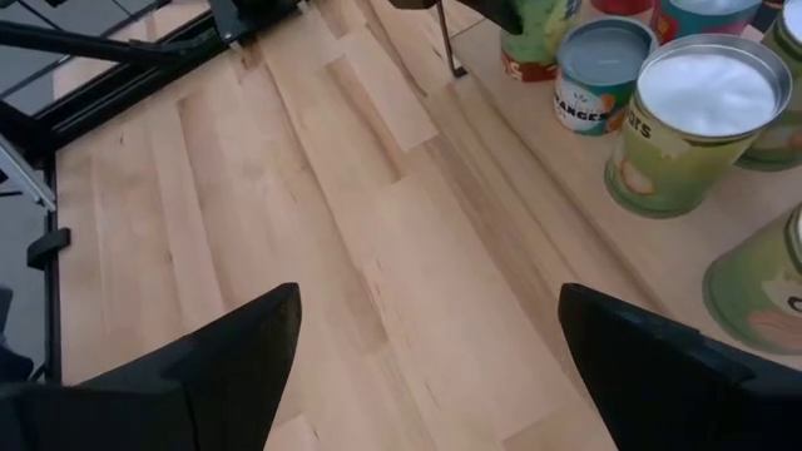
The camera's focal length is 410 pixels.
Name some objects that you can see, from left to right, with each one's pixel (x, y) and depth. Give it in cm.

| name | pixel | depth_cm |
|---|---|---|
| black metal frame | [142, 69] | 57.7 |
| green tin can | [530, 55] | 33.3 |
| teal tin can | [600, 60] | 29.1 |
| green tin can | [698, 103] | 21.2 |
| green tin can | [753, 290] | 21.3 |

